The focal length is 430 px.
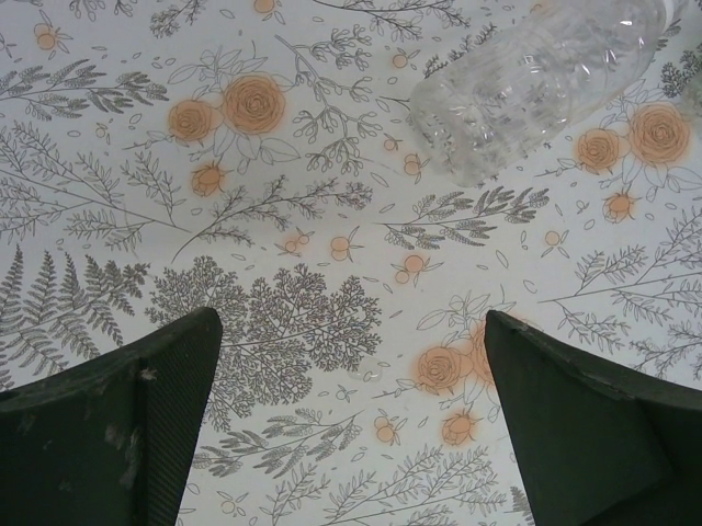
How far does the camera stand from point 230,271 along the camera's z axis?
0.882 ft

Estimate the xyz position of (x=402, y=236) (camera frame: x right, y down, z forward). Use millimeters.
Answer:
(35, -17, 271)

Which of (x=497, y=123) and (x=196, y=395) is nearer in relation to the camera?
(x=196, y=395)

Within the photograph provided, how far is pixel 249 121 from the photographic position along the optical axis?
0.272 meters

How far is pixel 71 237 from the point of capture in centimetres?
26.8

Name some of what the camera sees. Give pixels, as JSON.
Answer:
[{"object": "slim clear plastic bottle", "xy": [532, 77]}]

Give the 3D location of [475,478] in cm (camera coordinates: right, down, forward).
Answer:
(8.1, 13.4, 26.7)

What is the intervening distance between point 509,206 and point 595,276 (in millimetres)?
71

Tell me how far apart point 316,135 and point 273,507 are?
235 millimetres

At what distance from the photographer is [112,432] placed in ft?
0.281

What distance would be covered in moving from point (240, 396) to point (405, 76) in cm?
22.8

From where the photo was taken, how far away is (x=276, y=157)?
0.890 feet

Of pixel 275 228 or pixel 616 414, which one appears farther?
pixel 275 228

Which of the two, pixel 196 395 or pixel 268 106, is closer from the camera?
pixel 196 395

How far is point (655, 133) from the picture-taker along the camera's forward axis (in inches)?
10.84

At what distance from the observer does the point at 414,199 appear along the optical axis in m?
0.272

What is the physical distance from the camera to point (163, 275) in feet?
0.879

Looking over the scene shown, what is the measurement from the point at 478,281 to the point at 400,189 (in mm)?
76
